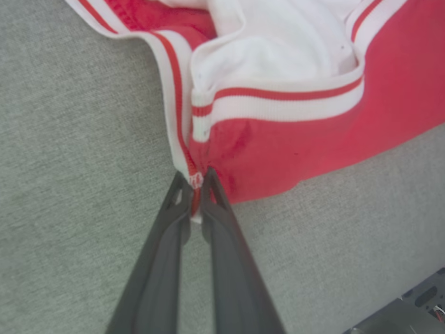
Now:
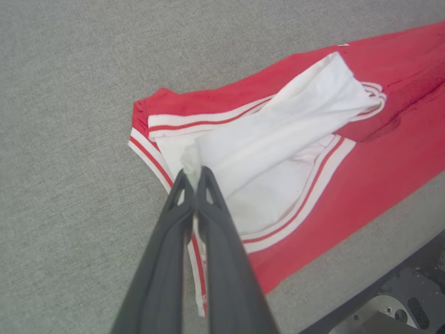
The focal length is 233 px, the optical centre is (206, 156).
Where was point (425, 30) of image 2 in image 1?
out of view
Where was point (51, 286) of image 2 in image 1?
[28, 325]
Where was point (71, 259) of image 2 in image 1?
[56, 291]
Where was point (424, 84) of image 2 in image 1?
out of view
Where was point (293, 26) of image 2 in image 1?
out of view
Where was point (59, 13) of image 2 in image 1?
out of view
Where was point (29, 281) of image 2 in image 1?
out of view
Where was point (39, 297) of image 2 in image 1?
out of view
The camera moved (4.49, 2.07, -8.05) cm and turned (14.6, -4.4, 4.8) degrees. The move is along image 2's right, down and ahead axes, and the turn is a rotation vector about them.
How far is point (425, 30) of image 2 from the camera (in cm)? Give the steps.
Match in image 1: out of view, so can't triangulate
Depth by eye ≈ 24.4 cm
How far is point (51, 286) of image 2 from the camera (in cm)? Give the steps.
Match in image 1: (28, 325)
Lens distortion: too large to triangulate
Depth by eye ≈ 17.4 cm
